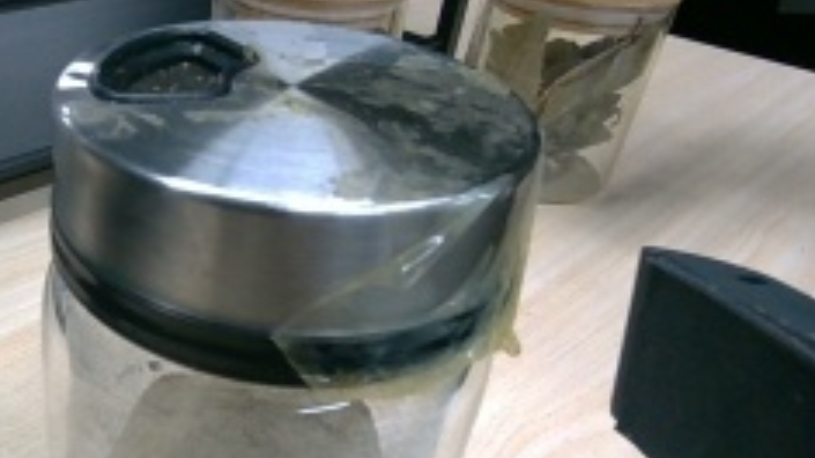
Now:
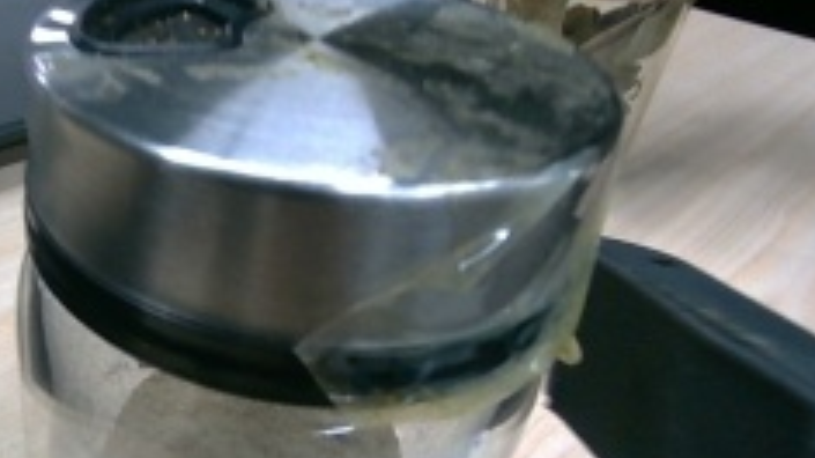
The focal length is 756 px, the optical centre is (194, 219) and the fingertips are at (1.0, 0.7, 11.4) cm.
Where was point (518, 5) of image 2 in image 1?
[501, 39]
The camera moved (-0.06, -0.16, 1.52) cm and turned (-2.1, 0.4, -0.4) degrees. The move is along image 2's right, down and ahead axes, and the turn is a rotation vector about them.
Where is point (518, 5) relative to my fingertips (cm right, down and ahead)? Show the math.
Same point in image 1: (501, 39)
Lens distortion: small
With the camera's turn undone = (501, 39) rotated by (2.1, -0.4, 0.4) degrees = (499, 12)
Shift in x = 499 − 518 = -19 px
Pixels from centre = 499 − 194 = 305 px
Depth = (focal length × move right − pixels from centre × move ahead) / shift = (756 × (-0.06) − 305 × 1.52) / (-19) = (-45.36 − 463.6) / (-19) = -508.96 / (-19) = 26.8 cm
Right of the camera ≈ 11.6 cm
Down from the camera ≈ -7.7 cm
From the fingertips = (right, down, depth) − fingertips = (11.6, -7.7, 26.8) − (1.0, 0.7, 11.4) = (10.6, -8.4, 15.4) cm
Between the fingers? no
